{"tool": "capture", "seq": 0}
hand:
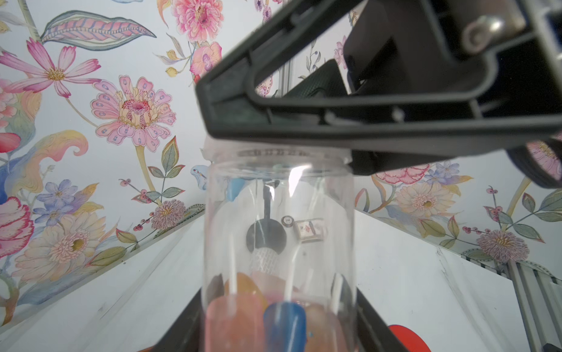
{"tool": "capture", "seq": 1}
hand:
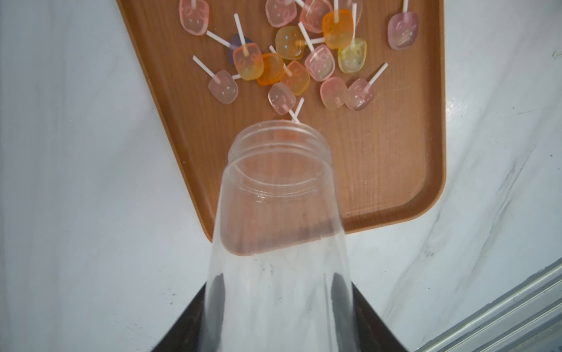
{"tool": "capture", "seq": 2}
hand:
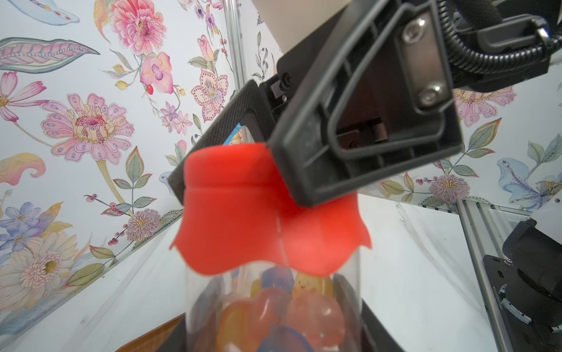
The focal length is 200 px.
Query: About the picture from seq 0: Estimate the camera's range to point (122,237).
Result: 47.1 cm
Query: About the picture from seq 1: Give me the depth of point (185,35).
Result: 15.4 cm
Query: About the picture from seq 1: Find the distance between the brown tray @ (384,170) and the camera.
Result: 18.9 cm
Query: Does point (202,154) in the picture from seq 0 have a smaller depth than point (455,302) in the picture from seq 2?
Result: no
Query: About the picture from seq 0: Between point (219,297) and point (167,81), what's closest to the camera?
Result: point (219,297)
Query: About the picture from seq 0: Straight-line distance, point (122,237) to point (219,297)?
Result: 53.6 cm
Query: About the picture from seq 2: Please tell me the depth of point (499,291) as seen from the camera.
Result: 36.9 cm
